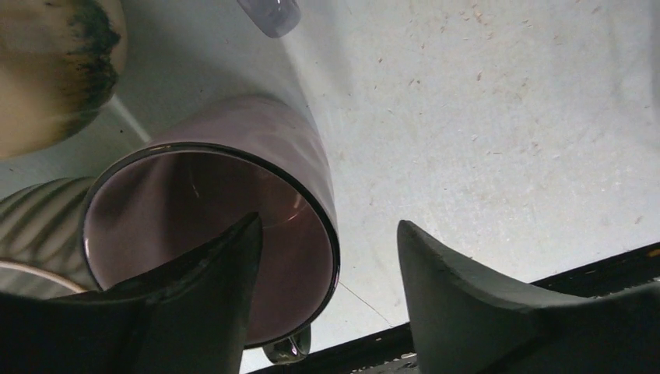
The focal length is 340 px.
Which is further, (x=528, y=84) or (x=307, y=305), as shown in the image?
(x=528, y=84)

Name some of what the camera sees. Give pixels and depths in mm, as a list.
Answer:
- mauve cup [218, 218]: 199 mm

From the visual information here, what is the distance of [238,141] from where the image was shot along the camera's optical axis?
0.103 metres

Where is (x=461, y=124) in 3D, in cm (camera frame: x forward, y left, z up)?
(18.5, -7.2, 3.6)

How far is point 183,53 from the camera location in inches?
6.46

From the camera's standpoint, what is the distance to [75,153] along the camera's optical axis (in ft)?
0.608

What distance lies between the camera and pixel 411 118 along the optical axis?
0.600 feet

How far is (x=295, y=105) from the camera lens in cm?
17.7

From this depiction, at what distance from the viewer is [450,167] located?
19.7cm

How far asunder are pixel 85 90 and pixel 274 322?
0.111 meters

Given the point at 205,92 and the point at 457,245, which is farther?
the point at 457,245

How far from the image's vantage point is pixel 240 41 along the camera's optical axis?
0.162 metres

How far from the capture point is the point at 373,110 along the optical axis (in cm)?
18.0

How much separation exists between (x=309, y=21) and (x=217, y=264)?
122 millimetres

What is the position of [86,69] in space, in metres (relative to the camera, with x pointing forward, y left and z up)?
(0.113, 0.083, 0.040)

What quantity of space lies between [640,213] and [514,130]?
0.371 ft

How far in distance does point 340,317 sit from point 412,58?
0.186 metres

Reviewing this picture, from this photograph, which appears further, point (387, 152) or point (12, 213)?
point (387, 152)
